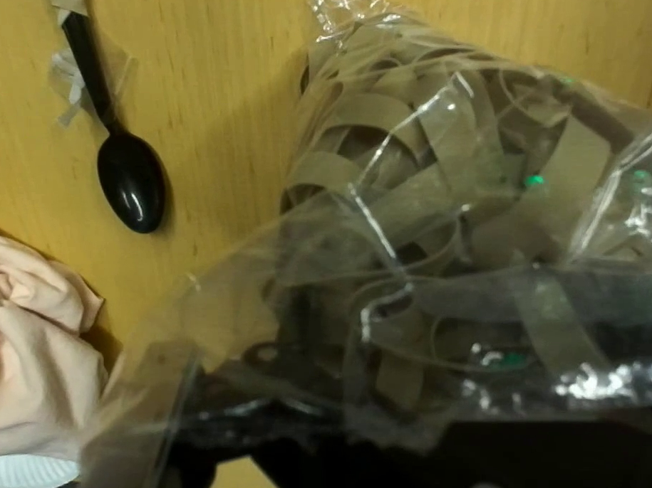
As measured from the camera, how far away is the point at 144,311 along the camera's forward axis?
0.37 meters

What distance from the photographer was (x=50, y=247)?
0.35 meters

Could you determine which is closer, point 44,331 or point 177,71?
point 177,71

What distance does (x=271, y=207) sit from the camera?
310 mm

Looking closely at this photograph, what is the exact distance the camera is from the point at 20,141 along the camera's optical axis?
12.57 inches

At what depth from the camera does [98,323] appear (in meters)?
0.38

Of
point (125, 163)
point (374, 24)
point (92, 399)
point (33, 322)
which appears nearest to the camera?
point (374, 24)

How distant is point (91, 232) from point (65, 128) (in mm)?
67

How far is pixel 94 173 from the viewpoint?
321 millimetres

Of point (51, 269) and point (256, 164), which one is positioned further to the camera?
point (51, 269)

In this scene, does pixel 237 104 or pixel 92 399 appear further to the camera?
pixel 92 399

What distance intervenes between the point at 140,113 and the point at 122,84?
0.055 feet

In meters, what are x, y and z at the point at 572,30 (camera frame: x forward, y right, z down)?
(0.233, 0.113, -0.099)

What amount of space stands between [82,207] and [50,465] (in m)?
0.25

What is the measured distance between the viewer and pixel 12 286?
1.084 ft

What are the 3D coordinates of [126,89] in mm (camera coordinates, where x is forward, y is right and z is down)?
(291, -107, -83)

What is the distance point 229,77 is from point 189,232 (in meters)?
0.10

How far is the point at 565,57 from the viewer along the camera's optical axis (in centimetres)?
23.9

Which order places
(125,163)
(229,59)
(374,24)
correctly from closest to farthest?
(374,24), (229,59), (125,163)

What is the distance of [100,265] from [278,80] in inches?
6.99

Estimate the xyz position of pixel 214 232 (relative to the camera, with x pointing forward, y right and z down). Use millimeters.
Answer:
(326, -67, -7)

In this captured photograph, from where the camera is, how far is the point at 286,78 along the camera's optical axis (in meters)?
0.27
